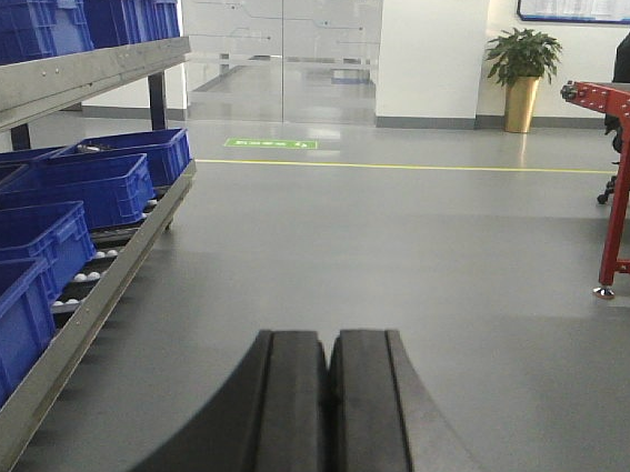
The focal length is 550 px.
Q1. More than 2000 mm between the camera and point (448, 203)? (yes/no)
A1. Yes

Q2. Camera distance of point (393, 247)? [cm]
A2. 247.3 cm

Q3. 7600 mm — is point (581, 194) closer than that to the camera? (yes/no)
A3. Yes

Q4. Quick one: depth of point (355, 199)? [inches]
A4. 120.8 in

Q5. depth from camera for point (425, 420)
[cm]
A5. 9.0 cm

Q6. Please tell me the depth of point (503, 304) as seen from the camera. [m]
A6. 2.026 m

